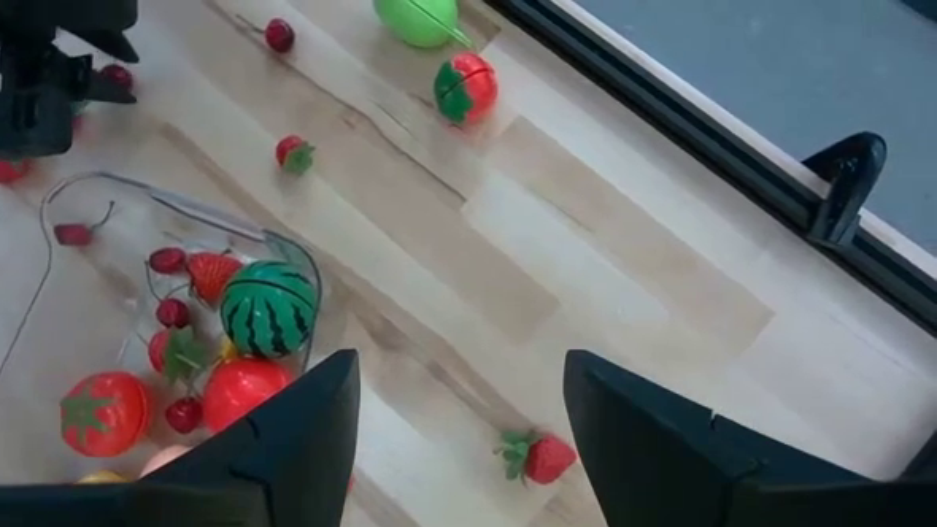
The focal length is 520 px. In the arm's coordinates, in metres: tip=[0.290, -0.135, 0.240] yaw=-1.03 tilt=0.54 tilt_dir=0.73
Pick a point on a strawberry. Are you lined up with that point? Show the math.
Strawberry: pixel (539, 457)
Spot straight below the gripper: (483, 373)
Error right in the picture ≈ 0.033 m
Error up in the picture ≈ -0.051 m
Picture right, in the arm's axes = (cos(yaw), sin(yaw)) = (cos(-1.03), sin(-1.03)) = (0.515, -0.857)
Picture up, in the arm's axes = (-sin(yaw), cos(yaw)) = (0.857, 0.515)
Move = error right · picture right + error up · picture up = 0.033 · (0.515, -0.857) + (-0.051) · (0.857, 0.515) = (-0.027, -0.055) m
New position = tip + move = (0.290, -0.135) + (-0.027, -0.055) = (0.263, -0.190) m
Distance to move = √((-0.027)² + (-0.055)²) = 0.061 m
Lined up (within 0.02 m)? 0.061 ≥ 0.02, so no
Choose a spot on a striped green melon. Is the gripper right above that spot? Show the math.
Striped green melon: pixel (269, 307)
Spot straight below the gripper: (483, 373)
Error right in the picture ≈ -0.125 m
Error up in the picture ≈ 0.038 m
Picture right, in the arm's axes = (cos(yaw), sin(yaw)) = (cos(-1.03), sin(-1.03)) = (0.515, -0.857)
Picture up, in the arm's axes = (-sin(yaw), cos(yaw)) = (0.857, 0.515)
Move = error right · picture right + error up · picture up = -0.125 · (0.515, -0.857) + 0.038 · (0.857, 0.515) = (-0.032, 0.127) m
New position = tip + move = (0.290, -0.135) + (-0.032, 0.127) = (0.258, -0.008) m
Distance to move = √((-0.032)² + 0.127²) = 0.131 m
Lined up (within 0.02 m)? 0.131 ≥ 0.02, so no
